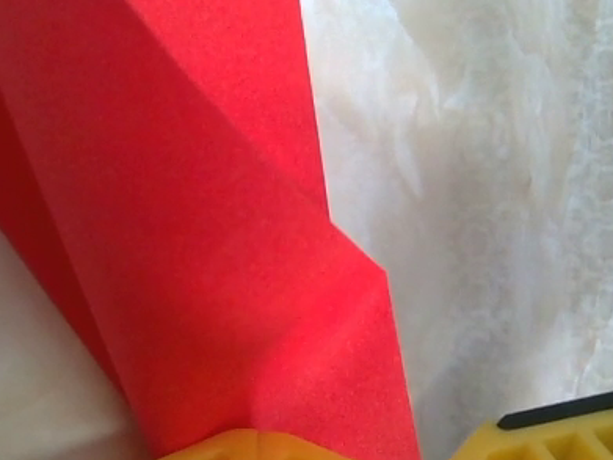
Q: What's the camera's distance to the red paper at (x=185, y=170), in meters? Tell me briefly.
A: About 0.080 m from the camera.
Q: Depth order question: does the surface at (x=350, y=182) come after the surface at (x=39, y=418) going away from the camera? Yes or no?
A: yes
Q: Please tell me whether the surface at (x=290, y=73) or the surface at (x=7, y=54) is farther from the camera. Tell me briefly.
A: That's the surface at (x=290, y=73).
